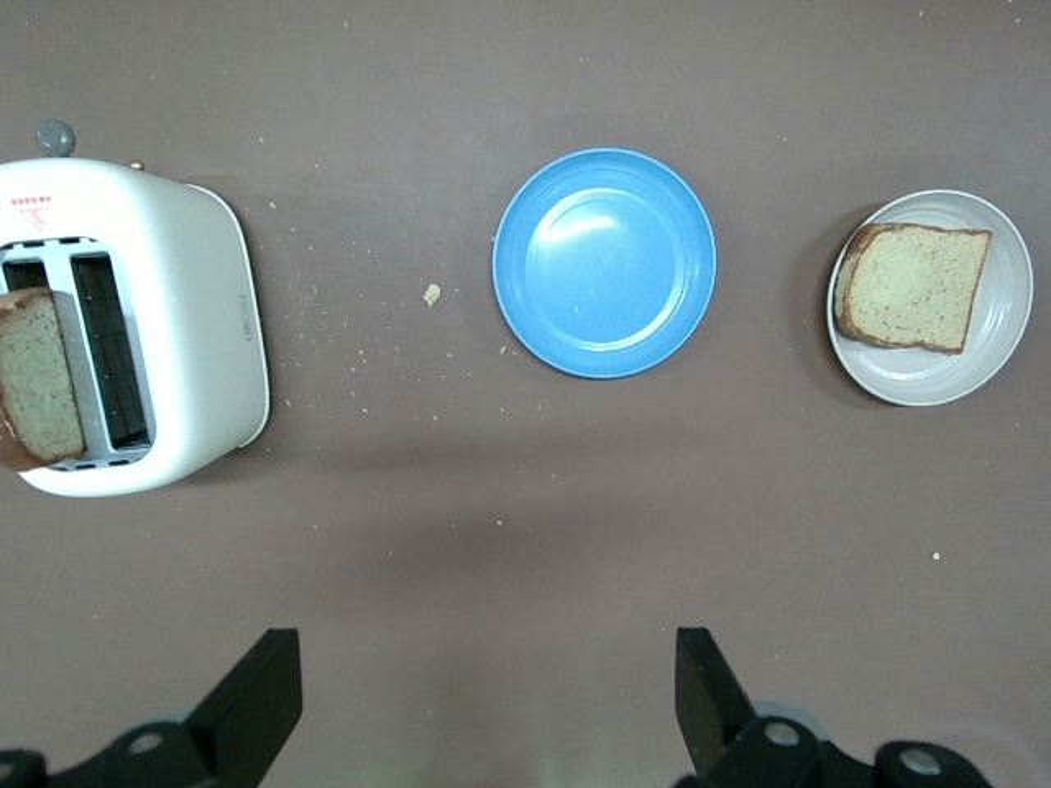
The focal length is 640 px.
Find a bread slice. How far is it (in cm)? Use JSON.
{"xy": [41, 434], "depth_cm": 38.2}
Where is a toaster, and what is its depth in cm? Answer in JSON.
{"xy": [140, 253], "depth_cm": 40.4}
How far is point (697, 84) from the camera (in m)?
0.562
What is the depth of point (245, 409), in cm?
51.8
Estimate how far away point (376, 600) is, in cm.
62.6
